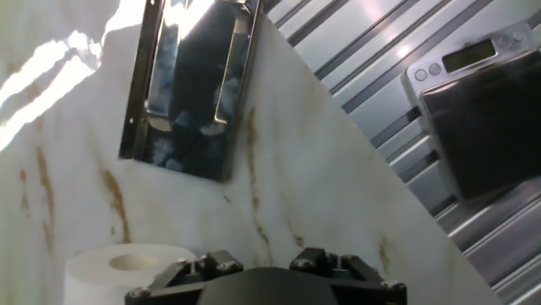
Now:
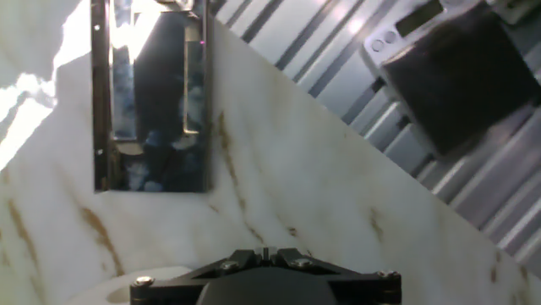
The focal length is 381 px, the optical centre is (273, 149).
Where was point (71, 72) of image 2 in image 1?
[120, 39]
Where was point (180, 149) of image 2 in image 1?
[207, 135]
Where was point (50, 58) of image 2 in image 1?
[103, 21]
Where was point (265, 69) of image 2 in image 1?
[303, 75]
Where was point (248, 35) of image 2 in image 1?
[294, 38]
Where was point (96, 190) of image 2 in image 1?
[120, 156]
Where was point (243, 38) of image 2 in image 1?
[289, 41]
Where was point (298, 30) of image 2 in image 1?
[346, 43]
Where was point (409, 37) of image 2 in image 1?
[455, 73]
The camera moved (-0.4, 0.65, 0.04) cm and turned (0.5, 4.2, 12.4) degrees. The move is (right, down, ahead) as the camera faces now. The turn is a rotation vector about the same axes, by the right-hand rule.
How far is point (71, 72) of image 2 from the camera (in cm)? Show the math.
In image 1: (120, 39)
Lens distortion: small
Without the rotation = (120, 39) rotated by (-0.5, -4.2, -12.4) degrees = (66, 78)
Parallax in y = 78 - 72 = 6 px, too small to triangulate
Depth ≈ 35.6 cm
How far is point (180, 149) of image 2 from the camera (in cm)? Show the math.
In image 1: (207, 135)
Lens distortion: small
Without the rotation = (207, 135) rotated by (-0.5, -4.2, -12.4) degrees = (177, 156)
Parallax in y = 156 - 149 = 7 px, too small to triangulate
Depth ≈ 34.9 cm
